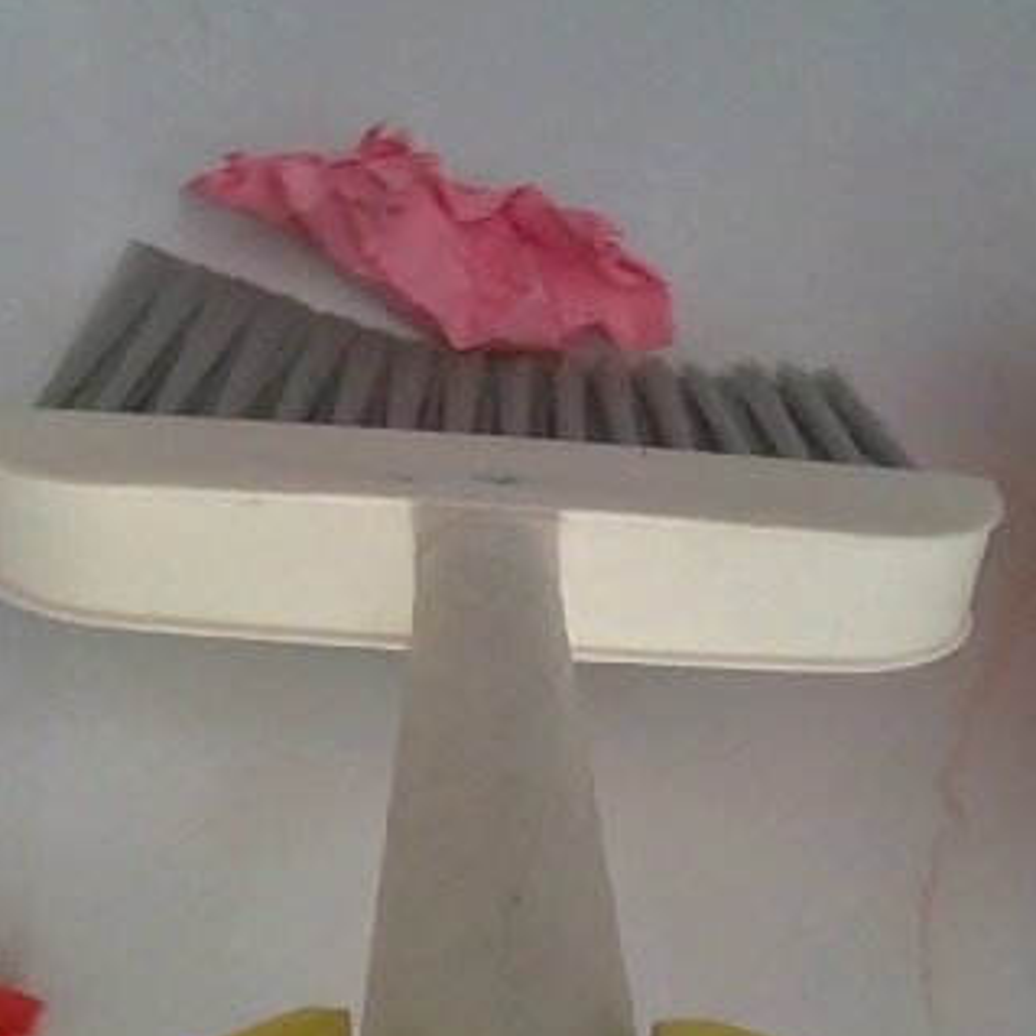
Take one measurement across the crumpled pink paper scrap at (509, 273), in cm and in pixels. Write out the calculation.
True size ~ 9.7 cm
Opposite edges: (226, 158), (671, 339)
Size in the image = sqrt((671 - 226)**2 + (339 - 158)**2) = 480 px
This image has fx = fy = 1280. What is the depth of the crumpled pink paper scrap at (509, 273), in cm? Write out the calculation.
Depth = focal length * true size / size in the image = 1280 * 9.7 / 480 = 25.9 cm
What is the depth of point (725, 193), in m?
0.293
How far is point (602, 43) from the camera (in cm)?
29.0
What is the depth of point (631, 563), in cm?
17.6
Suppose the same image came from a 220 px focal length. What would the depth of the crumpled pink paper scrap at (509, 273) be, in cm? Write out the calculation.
Depth = focal length * true size / size in the image = 220 * 9.7 / 480 = 4.4 cm
